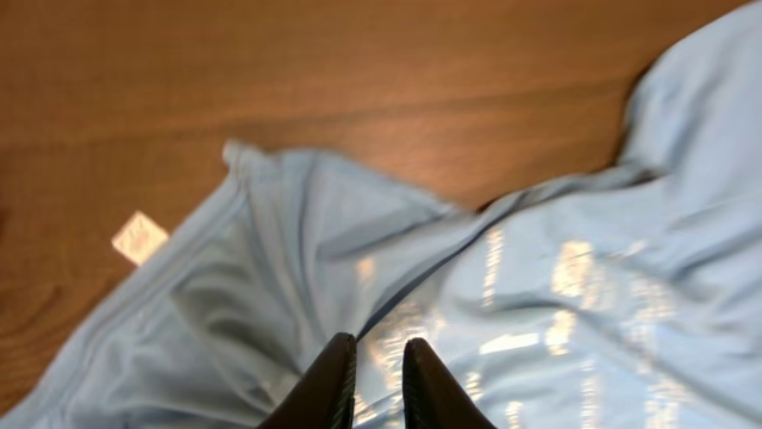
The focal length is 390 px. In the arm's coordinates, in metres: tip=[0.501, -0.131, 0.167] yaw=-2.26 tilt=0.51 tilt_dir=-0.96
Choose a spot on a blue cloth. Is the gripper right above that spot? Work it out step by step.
Blue cloth: pixel (578, 293)
Going straight down, the gripper lands at: (343, 273)
Gap right in the picture ≈ 0.173 m
Gap up in the picture ≈ -0.016 m
Picture right, in the arm's axes = (cos(yaw), sin(yaw)) = (cos(-2.26), sin(-2.26)) = (-0.636, -0.772)
Picture up, in the arm's axes = (-sin(yaw), cos(yaw)) = (0.772, -0.636)
Move = gap right × picture right + gap up × picture up = 0.173 × (-0.636, -0.772) + (-0.016) × (0.772, -0.636) = (-0.122, -0.123) m
New position = tip + move = (0.501, -0.131) + (-0.122, -0.123) = (0.379, -0.254) m
Distance to move = √((-0.122)² + (-0.123)²) = 0.173 m
Lined up (within 0.02 m)? 0.173 ≥ 0.02, so no
